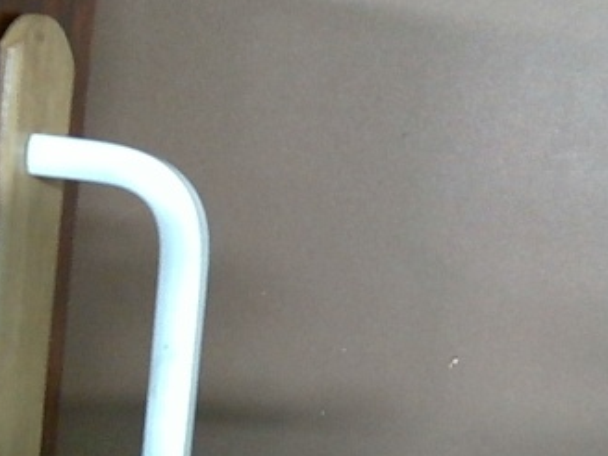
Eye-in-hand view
(1) Find a handle. Give the pixel, then the depth in centimeters.
Solution: <169, 392>, 13.1 centimeters
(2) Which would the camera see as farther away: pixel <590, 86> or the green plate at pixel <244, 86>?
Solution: not visible
(3) is pixel <304, 405> further away than 10 centimeters from cam
Yes or no?
Solution: yes
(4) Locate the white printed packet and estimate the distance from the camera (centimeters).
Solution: not visible
